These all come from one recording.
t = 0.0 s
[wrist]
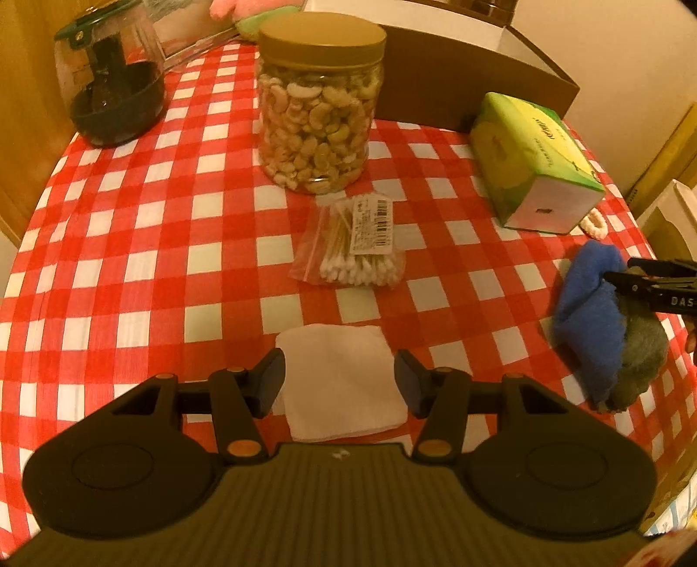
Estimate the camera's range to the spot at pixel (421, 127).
Approximately 35.1 centimeters.
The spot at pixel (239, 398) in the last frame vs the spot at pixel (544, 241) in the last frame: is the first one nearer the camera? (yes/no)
Yes.
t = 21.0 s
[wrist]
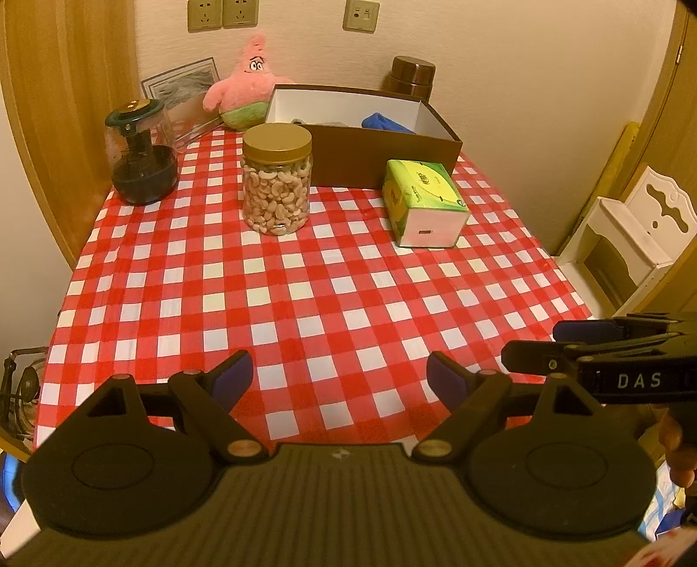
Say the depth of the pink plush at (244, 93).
Approximately 60.6 centimeters.
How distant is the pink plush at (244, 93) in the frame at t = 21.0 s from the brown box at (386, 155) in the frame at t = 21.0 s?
Approximately 35.7 centimeters.
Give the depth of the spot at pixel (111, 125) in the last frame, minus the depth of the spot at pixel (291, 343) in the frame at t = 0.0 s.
15.5 centimeters.
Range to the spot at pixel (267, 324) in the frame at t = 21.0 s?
Approximately 36.4 centimeters.
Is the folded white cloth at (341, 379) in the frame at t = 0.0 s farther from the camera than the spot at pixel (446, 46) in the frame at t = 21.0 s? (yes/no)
No.
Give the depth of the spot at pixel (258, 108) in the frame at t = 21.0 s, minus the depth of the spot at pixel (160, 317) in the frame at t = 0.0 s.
42.8 centimeters.
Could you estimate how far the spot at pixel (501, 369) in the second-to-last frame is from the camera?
Approximately 21.4 centimeters.
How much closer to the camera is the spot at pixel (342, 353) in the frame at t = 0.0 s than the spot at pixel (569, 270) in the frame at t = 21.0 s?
82.1 centimeters.
